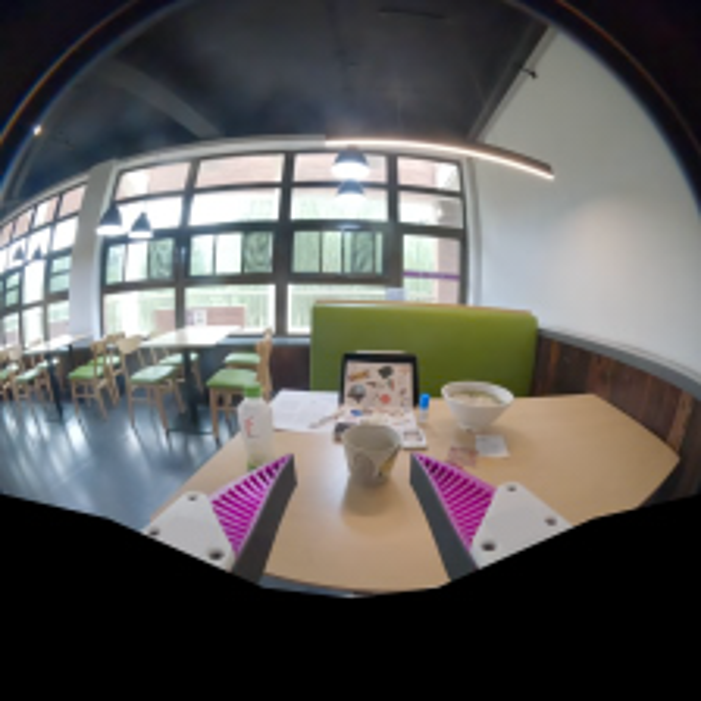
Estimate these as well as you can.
Guess how far the point at (173, 220) is from the lens. [centimeters] Write numbers in words.
=> Two hundred seventy-one centimetres
I'm checking: the point at (445, 170) further than 200 centimetres from the camera? True or false?
=> True
Give me the range from the camera to the point at (358, 348). [centimeters] Write numbers in words.
=> One hundred forty-three centimetres
Which is the far one, the point at (133, 286) or the point at (289, 414)?
=> The point at (133, 286)
Along the viewing direction, how far away is the point at (242, 264), in centimeters? Write numbers in words.
=> Three hundred ten centimetres
distance camera the point at (327, 167)
[centimeters] Write numbers in words.
=> Two hundred ninety-eight centimetres
Estimate the true distance between the point at (242, 264) and the point at (445, 170). [centimeters] Write numbers in words.
=> Three hundred three centimetres
